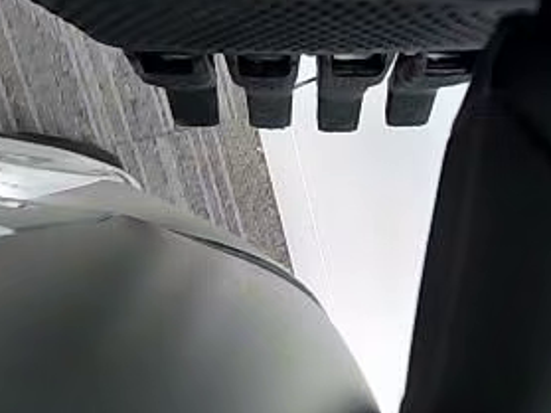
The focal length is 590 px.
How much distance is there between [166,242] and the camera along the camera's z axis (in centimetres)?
11.4

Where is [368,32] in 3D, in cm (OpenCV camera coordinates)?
(1.2, -2.2, 7.4)

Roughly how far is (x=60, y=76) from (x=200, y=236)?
44.8cm

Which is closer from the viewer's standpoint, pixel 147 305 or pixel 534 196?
pixel 534 196

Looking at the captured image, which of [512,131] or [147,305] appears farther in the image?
[147,305]

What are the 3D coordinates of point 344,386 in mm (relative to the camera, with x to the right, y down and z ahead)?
(9, 24, 78)

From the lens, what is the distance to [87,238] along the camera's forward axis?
0.112 meters

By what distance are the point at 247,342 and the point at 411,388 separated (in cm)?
2.3

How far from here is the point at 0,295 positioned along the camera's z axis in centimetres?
8.8

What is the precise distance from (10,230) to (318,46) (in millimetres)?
84

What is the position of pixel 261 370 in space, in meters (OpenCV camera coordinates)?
(-0.002, 0.022, 0.076)

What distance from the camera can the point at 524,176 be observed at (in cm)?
5.3

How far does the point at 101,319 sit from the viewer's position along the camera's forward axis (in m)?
0.084

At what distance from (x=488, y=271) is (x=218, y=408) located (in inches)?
1.37

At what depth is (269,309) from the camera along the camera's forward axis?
89 millimetres

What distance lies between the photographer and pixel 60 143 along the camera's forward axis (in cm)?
57.6

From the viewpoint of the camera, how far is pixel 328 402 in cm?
7.3

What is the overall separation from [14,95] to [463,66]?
0.535 m

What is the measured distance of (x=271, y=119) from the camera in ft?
0.519
